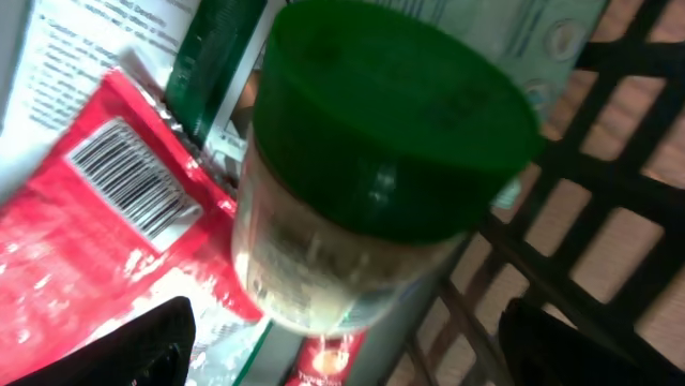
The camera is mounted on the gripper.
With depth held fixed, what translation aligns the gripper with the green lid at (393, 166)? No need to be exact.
0 in to the right / 2 in up.
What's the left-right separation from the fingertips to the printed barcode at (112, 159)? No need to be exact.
3 in to the left.
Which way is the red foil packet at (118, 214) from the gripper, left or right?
Left.
